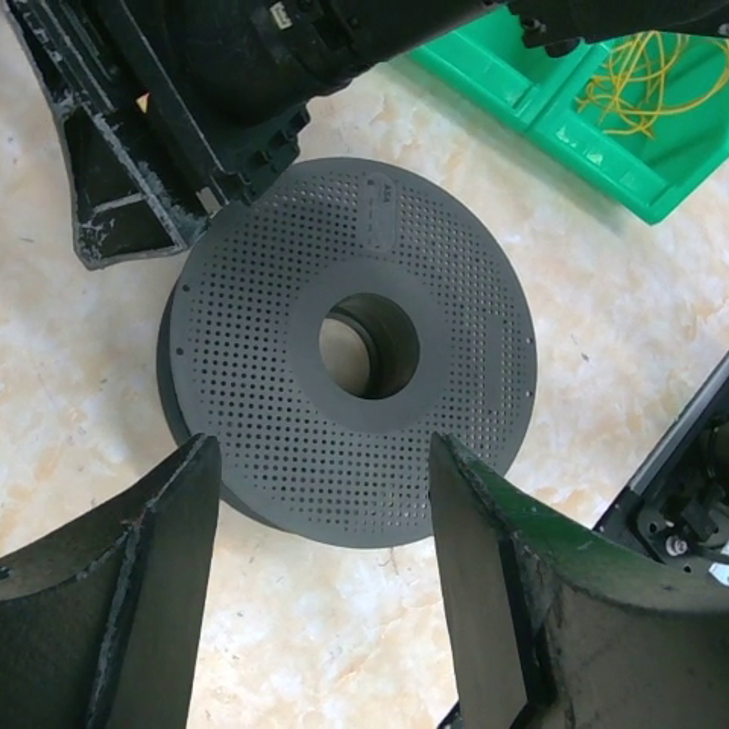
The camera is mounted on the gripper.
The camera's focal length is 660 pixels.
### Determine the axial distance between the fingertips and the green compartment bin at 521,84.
329mm

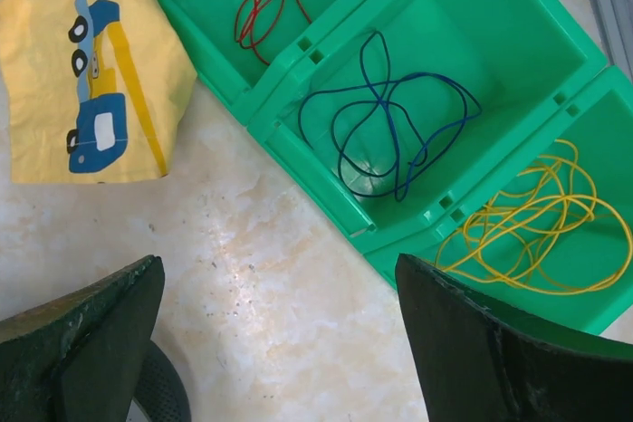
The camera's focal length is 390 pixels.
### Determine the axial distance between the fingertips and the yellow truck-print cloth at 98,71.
144mm

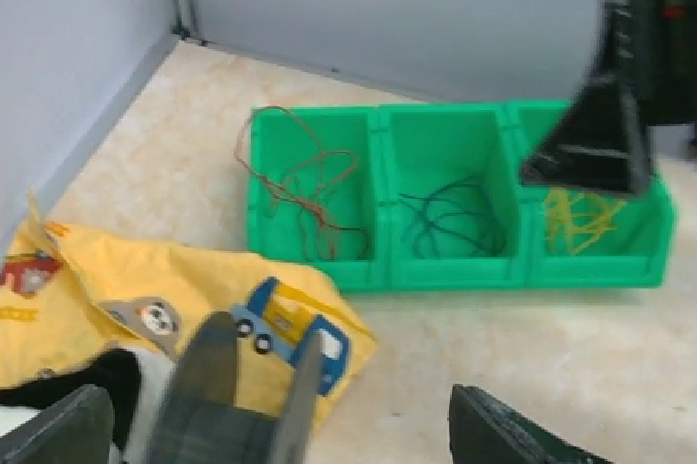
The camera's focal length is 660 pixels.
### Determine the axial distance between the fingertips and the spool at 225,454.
114mm

